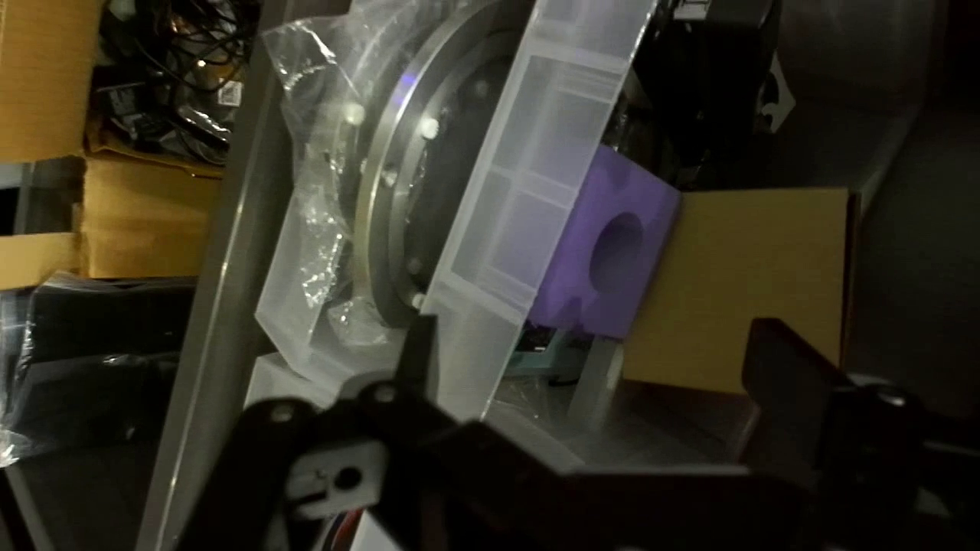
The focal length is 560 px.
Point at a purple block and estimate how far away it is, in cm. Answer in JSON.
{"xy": [613, 246], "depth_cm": 24.7}
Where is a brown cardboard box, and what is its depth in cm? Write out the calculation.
Location: (742, 282)
Endpoints: (728, 393), (744, 190)
Apparent size = sqrt((744 - 728)**2 + (393 - 190)**2) = 204 px
True size ~ 9.9 cm
Depth = focal length * true size / apparent size = 560 * 9.9 / 204 = 27.2 cm
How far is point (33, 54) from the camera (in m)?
0.39
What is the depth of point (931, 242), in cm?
36.5
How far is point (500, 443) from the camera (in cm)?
9.2
